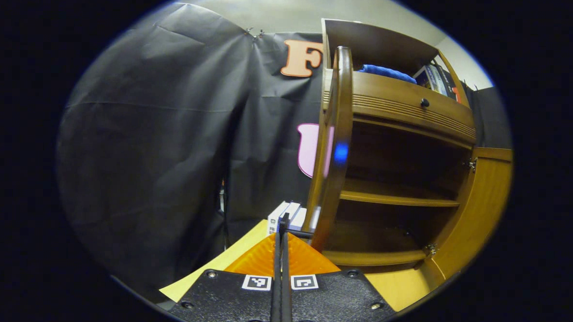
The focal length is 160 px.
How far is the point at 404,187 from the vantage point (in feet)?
1.623

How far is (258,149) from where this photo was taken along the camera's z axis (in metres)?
0.685

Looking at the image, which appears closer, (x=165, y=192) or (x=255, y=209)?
(x=165, y=192)

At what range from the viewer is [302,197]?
0.758m

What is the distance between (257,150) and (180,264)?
2.435 ft

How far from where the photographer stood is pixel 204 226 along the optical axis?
573mm

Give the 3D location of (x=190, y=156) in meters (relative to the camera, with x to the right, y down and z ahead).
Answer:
(-0.322, -0.018, 0.450)

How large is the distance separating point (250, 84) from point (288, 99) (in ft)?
0.660

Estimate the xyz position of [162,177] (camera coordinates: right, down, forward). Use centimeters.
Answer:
(-39.5, 5.5, 37.4)

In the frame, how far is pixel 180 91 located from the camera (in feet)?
1.234

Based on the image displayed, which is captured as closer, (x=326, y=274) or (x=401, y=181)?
(x=326, y=274)

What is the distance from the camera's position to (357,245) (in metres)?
0.461

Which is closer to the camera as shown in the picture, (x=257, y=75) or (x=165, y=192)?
(x=165, y=192)

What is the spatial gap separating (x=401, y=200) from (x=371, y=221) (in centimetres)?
33.0

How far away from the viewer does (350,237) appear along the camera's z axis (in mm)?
525

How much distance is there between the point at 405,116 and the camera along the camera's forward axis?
0.273m

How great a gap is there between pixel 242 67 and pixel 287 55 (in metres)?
0.298
